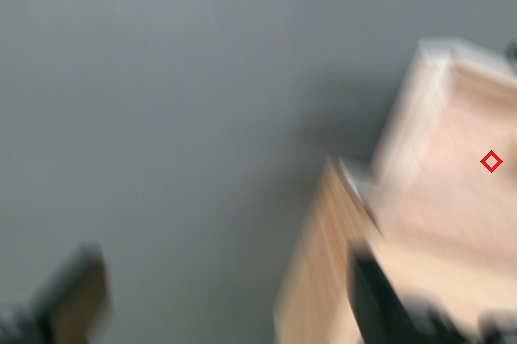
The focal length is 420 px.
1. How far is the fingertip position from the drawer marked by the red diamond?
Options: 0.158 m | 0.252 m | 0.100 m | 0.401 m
0.401 m
